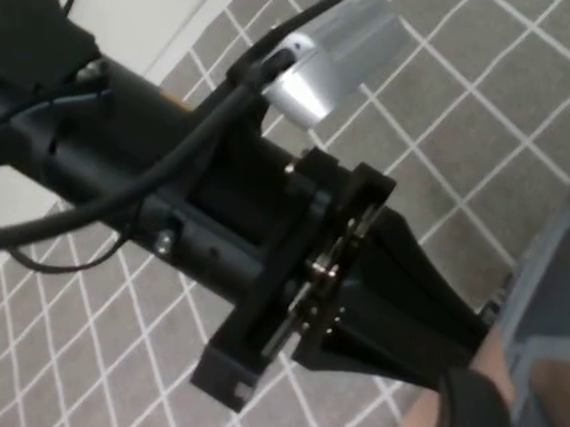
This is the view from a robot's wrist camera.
> Estimate depth: the spot at column 480, row 72. No need to be exact. Write numbers in words.
three hundred eighty-two millimetres
> What's the camera depth reading for the spot at column 138, row 151? No need to be exact. Write numbers in words.
two hundred seventy millimetres
> Which has the larger distance to the camera, the spot at column 429, row 387 or the spot at column 520, row 48?
the spot at column 520, row 48
> Say how much deeper the spot at column 404, row 143 sits than the spot at column 287, row 306. No need to be exact. Write numbers in words.
one hundred thirty-one millimetres
